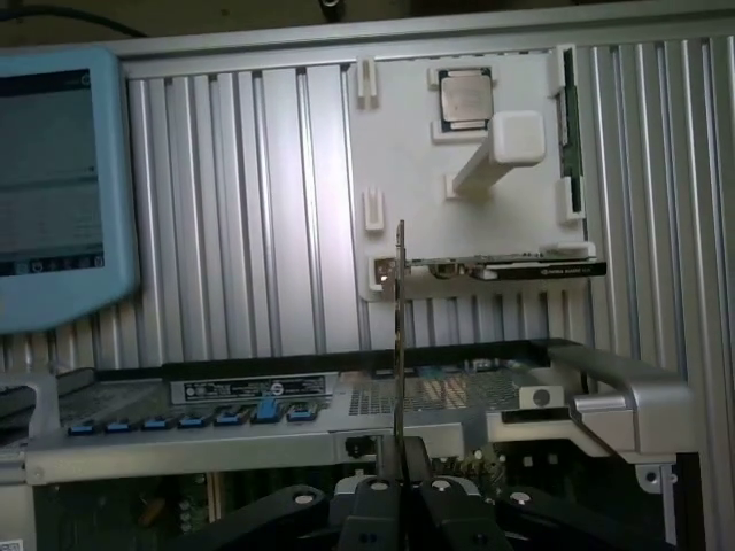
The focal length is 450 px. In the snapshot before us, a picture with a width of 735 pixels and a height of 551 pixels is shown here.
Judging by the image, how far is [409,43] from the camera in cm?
40.6

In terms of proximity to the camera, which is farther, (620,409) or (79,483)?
(79,483)

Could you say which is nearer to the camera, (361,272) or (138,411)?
(138,411)

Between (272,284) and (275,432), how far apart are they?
0.604ft

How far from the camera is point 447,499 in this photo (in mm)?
102

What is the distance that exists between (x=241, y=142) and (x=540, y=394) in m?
0.317

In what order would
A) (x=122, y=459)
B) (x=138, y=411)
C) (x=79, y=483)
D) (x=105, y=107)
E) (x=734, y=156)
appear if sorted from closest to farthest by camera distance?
(x=122, y=459), (x=79, y=483), (x=138, y=411), (x=105, y=107), (x=734, y=156)

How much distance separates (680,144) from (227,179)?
1.325ft

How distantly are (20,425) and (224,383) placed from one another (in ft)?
0.475

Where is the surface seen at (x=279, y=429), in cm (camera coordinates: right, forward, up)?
(-4.6, 23.8, -7.9)

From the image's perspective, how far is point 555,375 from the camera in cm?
32.3

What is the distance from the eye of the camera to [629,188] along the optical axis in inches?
15.68

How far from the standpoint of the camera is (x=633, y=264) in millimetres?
397

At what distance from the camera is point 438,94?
391mm

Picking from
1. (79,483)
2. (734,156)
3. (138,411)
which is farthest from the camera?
(734,156)

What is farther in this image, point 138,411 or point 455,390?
point 138,411

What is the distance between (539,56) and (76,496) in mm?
474

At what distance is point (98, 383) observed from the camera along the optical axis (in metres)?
0.384

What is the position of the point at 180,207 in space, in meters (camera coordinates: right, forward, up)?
(-0.164, 0.398, 0.065)

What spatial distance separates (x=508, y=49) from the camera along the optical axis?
1.305ft

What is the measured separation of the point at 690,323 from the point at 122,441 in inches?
17.62

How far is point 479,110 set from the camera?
0.379 metres

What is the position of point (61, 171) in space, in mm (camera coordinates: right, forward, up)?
(-250, 366, 90)
